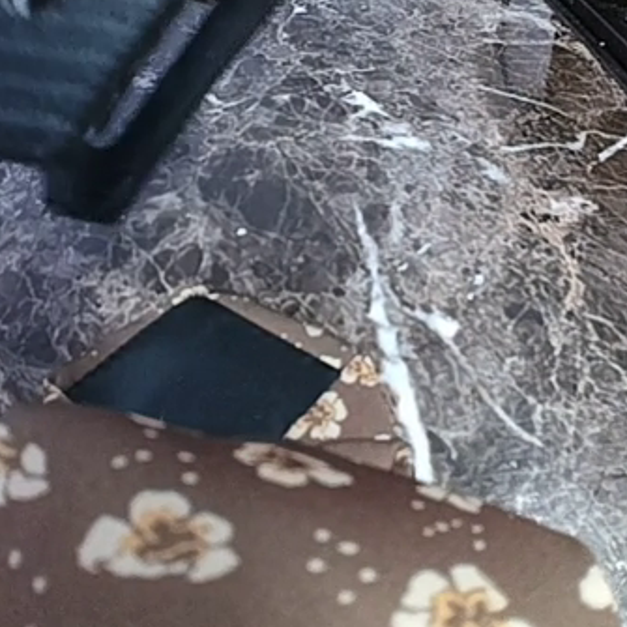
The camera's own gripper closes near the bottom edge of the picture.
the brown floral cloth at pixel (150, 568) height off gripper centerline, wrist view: 5.1 centimetres up
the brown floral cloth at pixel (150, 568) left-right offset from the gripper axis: 0.9 centimetres to the left
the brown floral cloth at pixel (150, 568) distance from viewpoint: 4.1 centimetres
